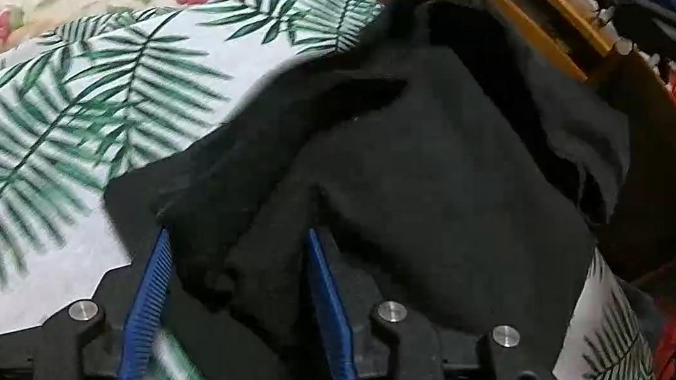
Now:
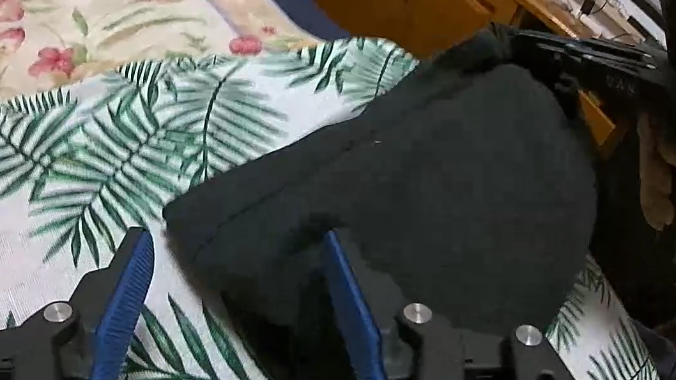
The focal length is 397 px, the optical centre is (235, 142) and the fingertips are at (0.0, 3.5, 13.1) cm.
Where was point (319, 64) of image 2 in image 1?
[267, 10]
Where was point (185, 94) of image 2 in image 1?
[104, 59]
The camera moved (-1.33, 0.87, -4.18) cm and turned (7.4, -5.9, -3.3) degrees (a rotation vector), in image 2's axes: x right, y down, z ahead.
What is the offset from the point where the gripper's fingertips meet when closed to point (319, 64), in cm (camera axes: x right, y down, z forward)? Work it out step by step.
In image 1: (267, 10)
Lens distortion: small
Corrected for the turn = (267, 10) rotated by (-7.4, 5.9, 3.3) degrees = (313, 67)
Disparity in x = 313 - 319 = -6 px, too small to triangulate
Depth by eye ≈ 28.5 cm
Right of the camera ≈ 6.2 cm
Down from the camera ≈ -5.7 cm
Offset = (right, down, depth) - fingertips = (6.2, -5.7, 28.5) - (0.0, 3.5, 13.1) = (6.2, -9.2, 15.4) cm
Would the fingertips close on that exact spot? no
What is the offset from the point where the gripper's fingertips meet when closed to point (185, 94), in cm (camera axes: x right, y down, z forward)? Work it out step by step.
In image 1: (104, 59)
Lens distortion: too large to triangulate
Depth by eye ≈ 24.0 cm
Right of the camera = (x - centre x) × depth / focal length = (185 - 235) × 24.0 / 397 = -3.0 cm
Down from the camera = (y - centre y) × depth / focal length = (94 - 142) × 24.0 / 397 = -2.9 cm
Offset = (right, down, depth) - fingertips = (-3.0, -2.9, 24.0) - (0.0, 3.5, 13.1) = (-3.0, -6.4, 10.9) cm
Would the fingertips close on that exact spot? no
